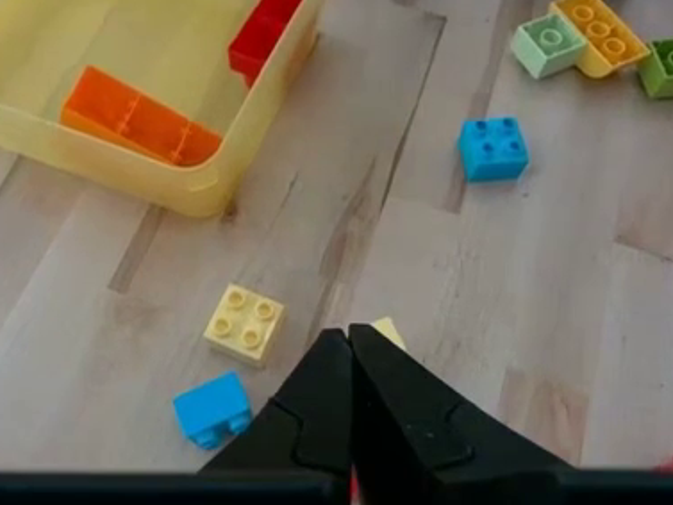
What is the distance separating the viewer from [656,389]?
31.0 centimetres

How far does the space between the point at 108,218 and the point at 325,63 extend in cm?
17.8

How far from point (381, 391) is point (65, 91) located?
14.61 inches

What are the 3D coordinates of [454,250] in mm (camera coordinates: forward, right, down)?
(338, 67, -1)

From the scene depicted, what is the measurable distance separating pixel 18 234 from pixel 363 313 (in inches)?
8.14

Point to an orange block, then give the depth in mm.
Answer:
(138, 115), 309 mm

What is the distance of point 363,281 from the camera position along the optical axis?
0.327m

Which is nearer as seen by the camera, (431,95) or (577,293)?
(577,293)

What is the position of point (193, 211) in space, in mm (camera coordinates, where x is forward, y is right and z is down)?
(328, -83, -24)

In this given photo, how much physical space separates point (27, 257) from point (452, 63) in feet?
0.980

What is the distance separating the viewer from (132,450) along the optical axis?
0.282 metres

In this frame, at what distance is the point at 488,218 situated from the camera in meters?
0.348

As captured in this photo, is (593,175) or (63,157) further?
(593,175)

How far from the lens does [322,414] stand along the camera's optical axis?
0.231ft

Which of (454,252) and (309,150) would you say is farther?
(309,150)

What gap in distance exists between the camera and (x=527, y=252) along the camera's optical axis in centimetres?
33.9

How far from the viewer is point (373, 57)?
1.301 feet

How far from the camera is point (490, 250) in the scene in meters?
0.339
